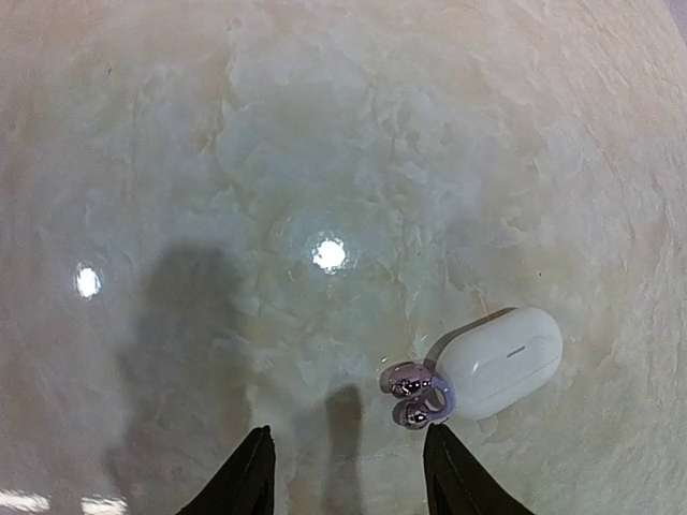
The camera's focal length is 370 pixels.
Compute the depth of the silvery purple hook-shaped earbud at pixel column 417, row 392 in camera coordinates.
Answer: 13.7 centimetres
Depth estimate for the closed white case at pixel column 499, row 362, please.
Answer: 13.5 centimetres
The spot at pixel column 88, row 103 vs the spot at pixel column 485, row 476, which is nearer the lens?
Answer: the spot at pixel column 485, row 476
